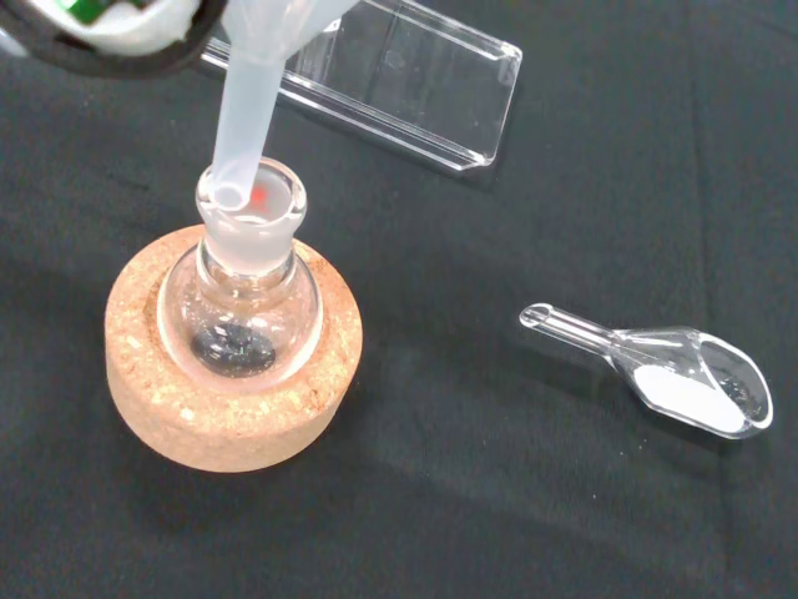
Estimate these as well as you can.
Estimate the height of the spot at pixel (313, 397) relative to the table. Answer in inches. ~1.2 inches
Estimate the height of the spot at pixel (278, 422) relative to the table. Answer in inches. ~1.1 inches
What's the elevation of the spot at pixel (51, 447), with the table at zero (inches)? ~0.0 inches
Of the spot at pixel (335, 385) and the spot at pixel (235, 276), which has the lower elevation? the spot at pixel (335, 385)
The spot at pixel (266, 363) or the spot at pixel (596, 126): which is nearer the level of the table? the spot at pixel (596, 126)
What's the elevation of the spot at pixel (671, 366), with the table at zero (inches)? ~0.7 inches
